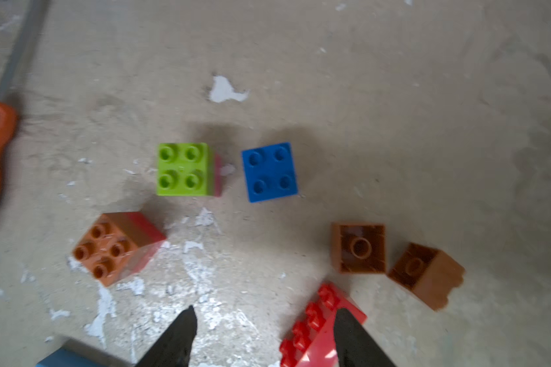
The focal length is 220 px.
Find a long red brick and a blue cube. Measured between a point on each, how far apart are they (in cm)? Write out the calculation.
Long red brick: at (310, 361), depth: about 14.0 cm
Blue cube: at (270, 172), depth: about 13.8 cm
Difference across the image: about 11.4 cm
Depth difference = 14.0 - 13.8 = 0.2 cm
Distance = sqrt(difference across the image^2 + depth difference^2) = sqrt(11.4^2 + 0.2^2) = 11.4 cm
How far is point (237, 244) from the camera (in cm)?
17.5
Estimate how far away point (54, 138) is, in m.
0.184
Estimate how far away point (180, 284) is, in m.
0.176
